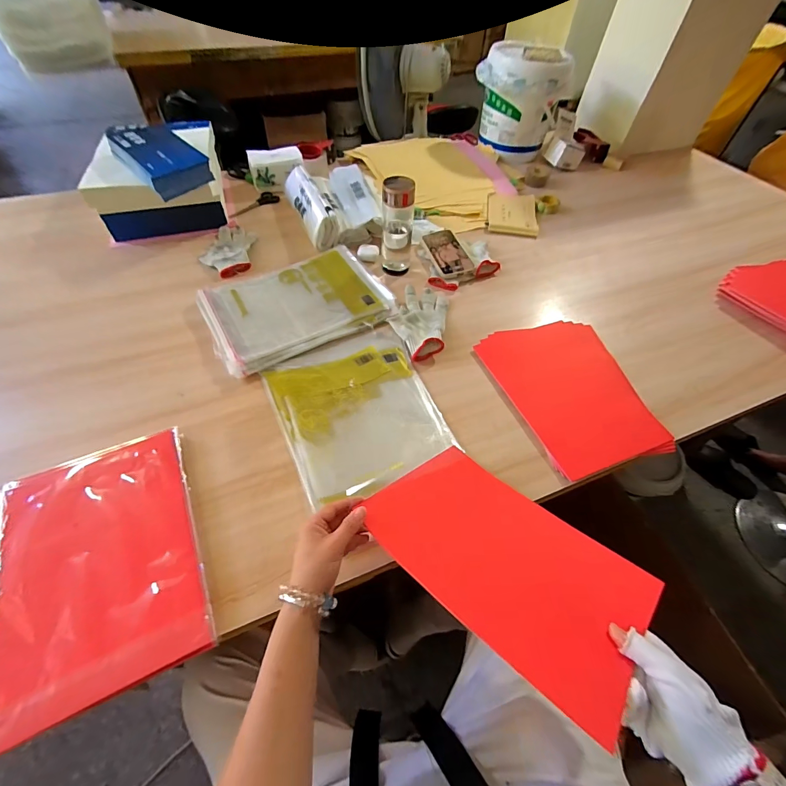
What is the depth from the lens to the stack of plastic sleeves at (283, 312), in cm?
74.3
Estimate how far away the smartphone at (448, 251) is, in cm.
85.9
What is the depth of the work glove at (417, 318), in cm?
72.1
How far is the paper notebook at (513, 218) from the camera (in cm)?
100.0
